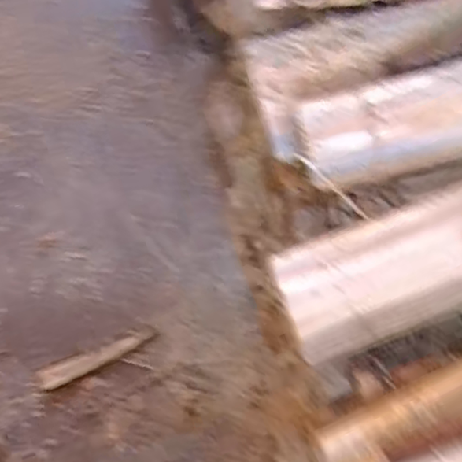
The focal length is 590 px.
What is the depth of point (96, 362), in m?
1.18
